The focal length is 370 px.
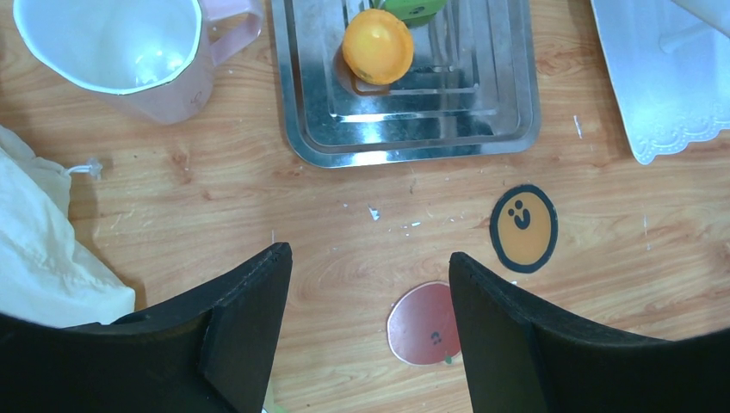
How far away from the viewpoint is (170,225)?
0.297 metres

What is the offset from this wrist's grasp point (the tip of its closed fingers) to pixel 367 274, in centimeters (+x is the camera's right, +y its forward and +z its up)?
(-0.3, 19.1, -4.1)

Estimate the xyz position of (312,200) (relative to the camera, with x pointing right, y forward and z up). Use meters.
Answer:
(-0.052, 0.328, 0.008)

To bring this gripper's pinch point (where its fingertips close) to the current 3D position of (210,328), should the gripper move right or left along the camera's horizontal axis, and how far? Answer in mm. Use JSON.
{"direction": "left", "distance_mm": 32}

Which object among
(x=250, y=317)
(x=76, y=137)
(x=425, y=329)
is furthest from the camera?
(x=425, y=329)

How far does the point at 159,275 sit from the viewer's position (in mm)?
294

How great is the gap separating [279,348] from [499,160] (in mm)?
278

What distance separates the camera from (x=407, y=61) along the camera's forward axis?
1.054 feet

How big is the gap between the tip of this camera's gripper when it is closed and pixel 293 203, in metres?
0.188

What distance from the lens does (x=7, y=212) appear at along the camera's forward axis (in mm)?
221

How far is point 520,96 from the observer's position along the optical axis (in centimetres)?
38.3

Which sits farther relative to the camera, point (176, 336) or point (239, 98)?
point (239, 98)

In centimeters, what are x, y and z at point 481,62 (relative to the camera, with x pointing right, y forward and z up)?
(11.1, 37.5, 15.0)

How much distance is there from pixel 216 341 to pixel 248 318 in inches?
0.79

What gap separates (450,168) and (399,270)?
11.1 cm

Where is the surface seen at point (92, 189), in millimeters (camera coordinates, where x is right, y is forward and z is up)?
(-214, 282, 16)

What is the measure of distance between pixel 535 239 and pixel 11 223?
1.396 ft

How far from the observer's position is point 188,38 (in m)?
0.273

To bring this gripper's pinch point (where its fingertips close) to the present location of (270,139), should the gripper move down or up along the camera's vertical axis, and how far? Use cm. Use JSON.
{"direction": "up", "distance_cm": 7.9}

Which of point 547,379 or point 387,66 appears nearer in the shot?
point 547,379

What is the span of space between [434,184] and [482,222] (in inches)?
2.54

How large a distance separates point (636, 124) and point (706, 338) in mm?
474

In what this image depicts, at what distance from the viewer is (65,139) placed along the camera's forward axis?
27.7cm

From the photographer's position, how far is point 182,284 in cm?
29.9

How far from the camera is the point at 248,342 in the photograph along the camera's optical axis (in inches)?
3.92

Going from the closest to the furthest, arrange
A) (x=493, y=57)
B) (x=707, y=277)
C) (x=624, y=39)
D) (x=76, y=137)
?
1. (x=76, y=137)
2. (x=493, y=57)
3. (x=624, y=39)
4. (x=707, y=277)

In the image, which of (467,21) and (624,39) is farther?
(624,39)
